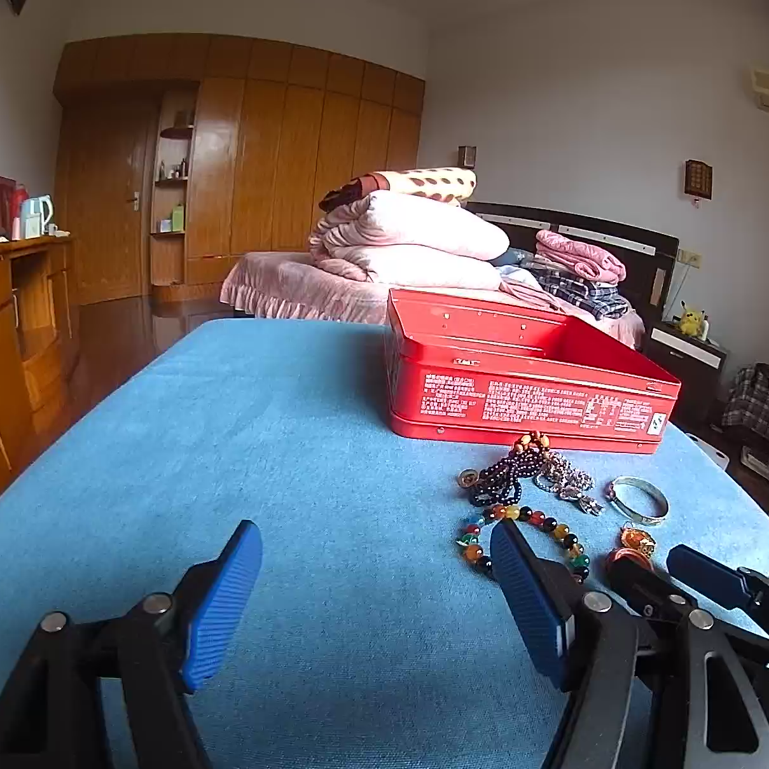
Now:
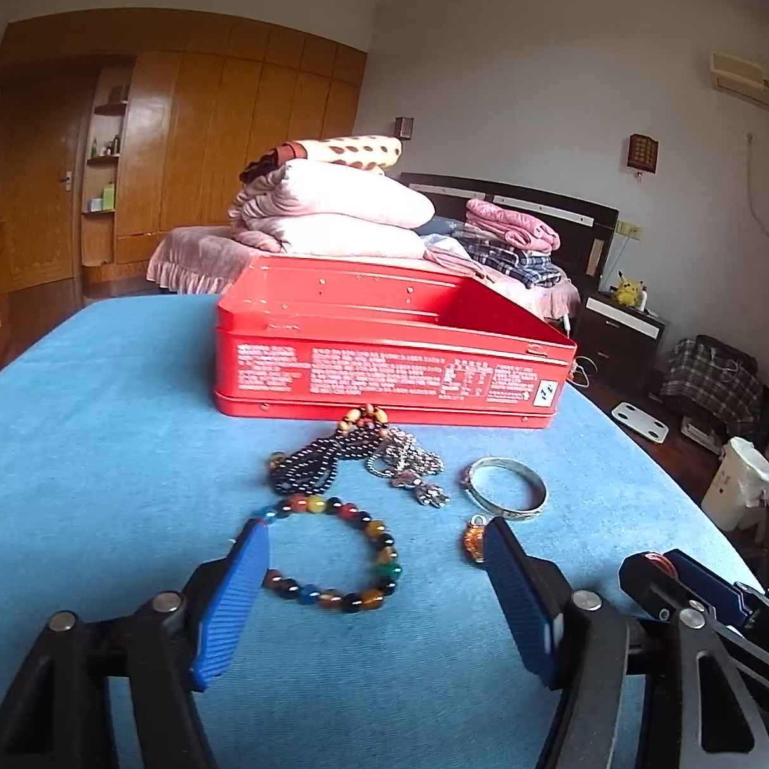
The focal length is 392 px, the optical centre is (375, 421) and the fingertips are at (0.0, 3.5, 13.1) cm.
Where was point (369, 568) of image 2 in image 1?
[563, 561]
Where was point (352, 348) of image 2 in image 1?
[521, 382]
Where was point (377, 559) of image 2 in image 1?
[567, 554]
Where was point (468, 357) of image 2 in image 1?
[605, 392]
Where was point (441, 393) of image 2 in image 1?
[582, 422]
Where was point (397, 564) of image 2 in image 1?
[585, 556]
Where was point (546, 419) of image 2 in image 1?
[654, 446]
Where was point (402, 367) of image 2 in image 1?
[556, 400]
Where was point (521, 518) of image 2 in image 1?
[653, 523]
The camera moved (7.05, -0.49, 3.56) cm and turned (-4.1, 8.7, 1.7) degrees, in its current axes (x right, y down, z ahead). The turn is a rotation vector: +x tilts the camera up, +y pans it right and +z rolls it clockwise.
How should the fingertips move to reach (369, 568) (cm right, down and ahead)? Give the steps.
Match in image 1: (563, 561)
Lens distortion: too large to triangulate
Depth ≈ 15.2 cm
Right of the camera ≈ -0.3 cm
Down from the camera ≈ 6.0 cm
Offset = (right, down, depth) - fingertips = (-0.3, 6.0, 15.2) - (0.0, 3.5, 13.1) = (-0.3, 2.5, 2.1) cm
Between the fingers? no
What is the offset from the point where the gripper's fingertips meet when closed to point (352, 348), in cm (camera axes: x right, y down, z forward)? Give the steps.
Match in image 1: (521, 382)
Lens distortion: too large to triangulate
Depth ≈ 22.2 cm
Right of the camera = (x - centre x) · depth / focal length = (352 - 375) · 22.2 / 392 = -1.3 cm
Down from the camera = (y - centre y) · depth / focal length = (348 - 421) · 22.2 / 392 = -4.1 cm
Offset = (right, down, depth) - fingertips = (-1.3, -4.1, 22.2) - (0.0, 3.5, 13.1) = (-1.3, -7.6, 9.1) cm
Between the fingers? no
